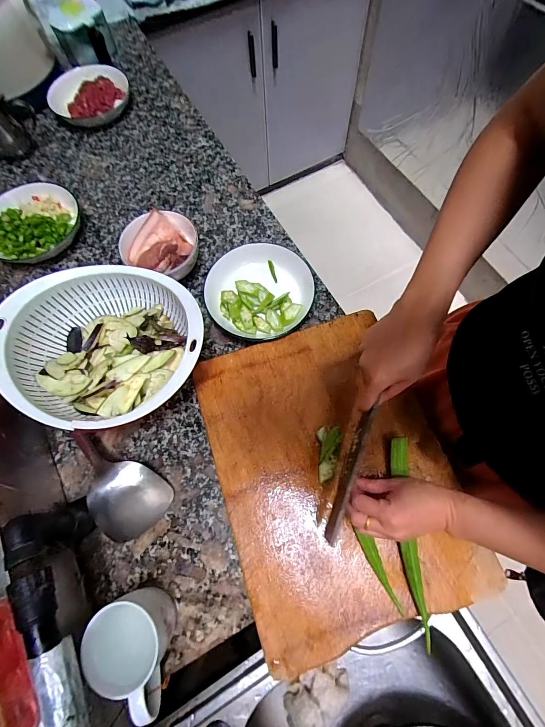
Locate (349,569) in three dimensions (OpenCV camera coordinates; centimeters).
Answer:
(9.3, 24.9, 39.9)

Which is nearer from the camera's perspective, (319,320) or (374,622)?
(374,622)

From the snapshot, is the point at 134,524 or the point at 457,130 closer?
the point at 134,524

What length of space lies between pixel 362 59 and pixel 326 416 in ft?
4.611

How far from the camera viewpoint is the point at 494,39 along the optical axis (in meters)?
0.889

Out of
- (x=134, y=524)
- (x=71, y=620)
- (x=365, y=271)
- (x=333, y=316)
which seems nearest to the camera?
(x=71, y=620)

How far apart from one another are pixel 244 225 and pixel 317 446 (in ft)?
1.353

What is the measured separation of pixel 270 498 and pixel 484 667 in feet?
1.032

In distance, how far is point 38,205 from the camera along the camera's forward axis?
59.9 cm

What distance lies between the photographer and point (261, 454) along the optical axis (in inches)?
17.58

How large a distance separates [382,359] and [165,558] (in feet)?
1.210

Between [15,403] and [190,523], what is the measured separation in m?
0.265

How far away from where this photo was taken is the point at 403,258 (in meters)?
1.375

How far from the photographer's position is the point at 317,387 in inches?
18.85

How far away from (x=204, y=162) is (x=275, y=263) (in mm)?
289

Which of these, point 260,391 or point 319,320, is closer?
point 260,391

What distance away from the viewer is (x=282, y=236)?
0.591 meters

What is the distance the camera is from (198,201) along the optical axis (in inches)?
24.69

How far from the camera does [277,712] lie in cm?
51.0

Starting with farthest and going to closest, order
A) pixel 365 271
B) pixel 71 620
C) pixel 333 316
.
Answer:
pixel 365 271
pixel 333 316
pixel 71 620

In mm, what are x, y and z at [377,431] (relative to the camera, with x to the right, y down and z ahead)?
(144, 94, 454)

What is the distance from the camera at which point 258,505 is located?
16.79 inches

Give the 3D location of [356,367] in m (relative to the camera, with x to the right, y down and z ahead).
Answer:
(0.122, 0.006, 0.478)
